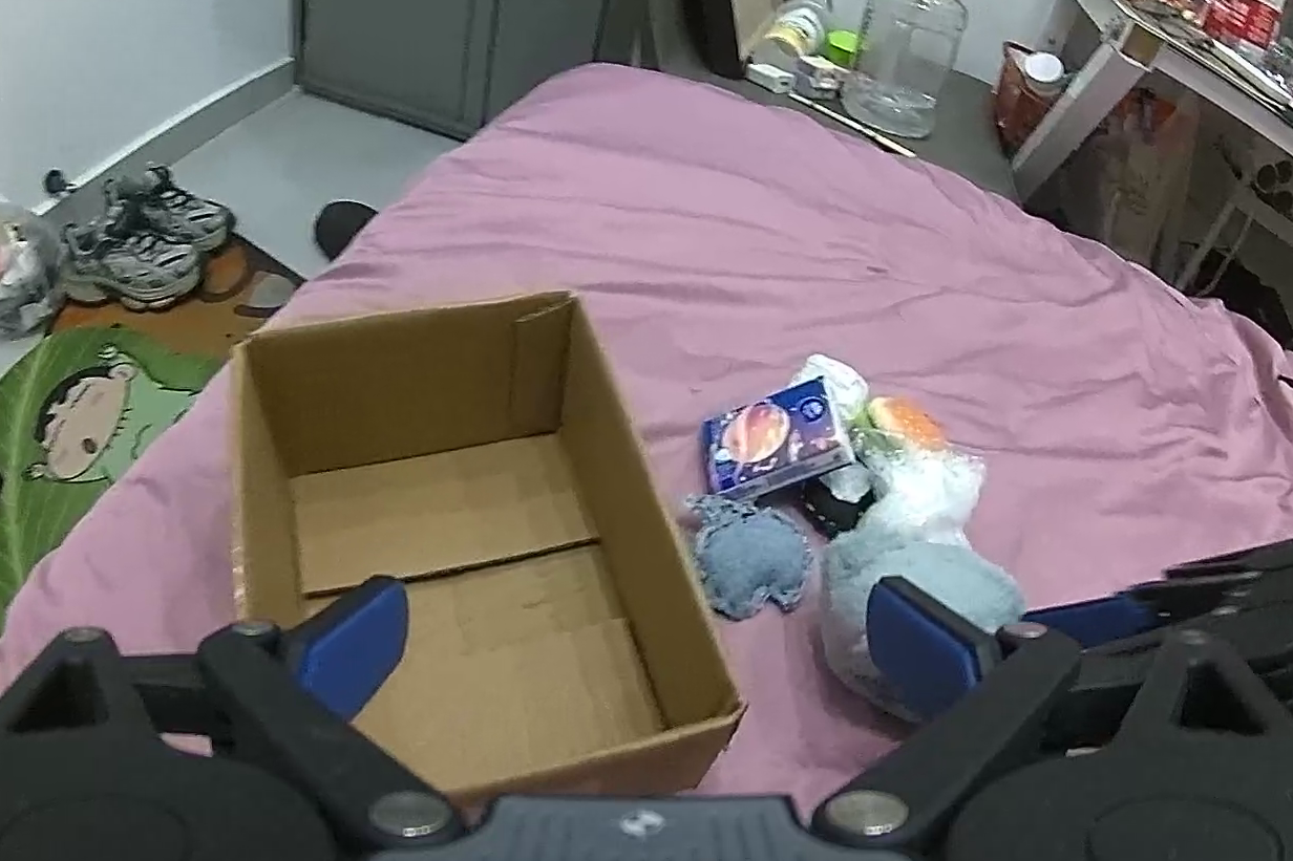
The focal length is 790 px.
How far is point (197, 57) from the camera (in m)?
1.226
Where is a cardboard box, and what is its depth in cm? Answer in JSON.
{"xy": [452, 450], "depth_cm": 38.9}
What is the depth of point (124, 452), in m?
0.846
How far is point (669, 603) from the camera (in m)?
0.287
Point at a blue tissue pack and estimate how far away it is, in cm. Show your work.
Pixel: (767, 445)
Edges: (706, 469), (839, 417)
Size in pixels = sqrt((839 - 706)**2 + (469 - 417)**2) = 143 px
Real size ~ 7.4 cm
Depth = focal length * real size / size in pixels = 790 * 7.4 / 143 = 40.9 cm
